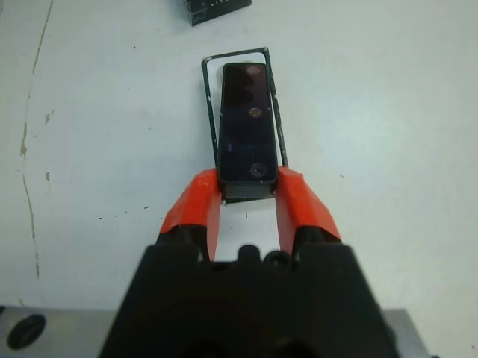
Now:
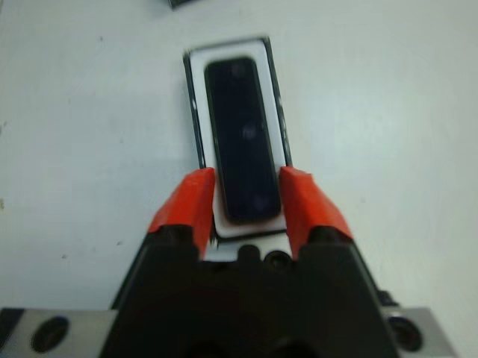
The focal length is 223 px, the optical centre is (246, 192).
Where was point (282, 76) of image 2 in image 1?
[279, 81]
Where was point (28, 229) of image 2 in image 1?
[68, 199]
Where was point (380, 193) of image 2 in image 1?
[356, 176]
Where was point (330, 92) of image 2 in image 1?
[318, 94]
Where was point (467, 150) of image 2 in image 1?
[429, 142]
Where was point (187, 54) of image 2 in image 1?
[205, 62]
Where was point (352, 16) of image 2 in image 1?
[337, 34]
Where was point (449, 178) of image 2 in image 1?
[414, 165]
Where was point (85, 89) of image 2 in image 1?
[120, 88]
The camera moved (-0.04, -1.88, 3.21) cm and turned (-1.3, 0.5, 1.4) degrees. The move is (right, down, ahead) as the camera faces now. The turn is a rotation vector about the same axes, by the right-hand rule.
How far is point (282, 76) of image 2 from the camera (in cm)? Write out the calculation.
In image 1: (279, 81)
Lens distortion: small
Without the rotation = (279, 81) rotated by (1.3, -0.5, -1.4) degrees = (275, 74)
Parallax in x = 275 - 282 = -7 px, too small to triangulate
Depth by eye ≈ 14.0 cm
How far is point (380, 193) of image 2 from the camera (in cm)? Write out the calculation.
In image 1: (356, 176)
Lens distortion: small
Without the rotation = (356, 176) rotated by (1.3, -0.5, -1.4) degrees = (353, 168)
Parallax in x = 353 - 380 = -27 px
Pixels from centre = 353 - 246 = 107 px
Depth = (focal length × move right - pixels from centre × move ahead) / parallax = (223 × (-0.04) - 107 × 3.21) / (-27) = (-8.92 - 343.47) / (-27) = -352.39 / (-27) = 13.1 cm
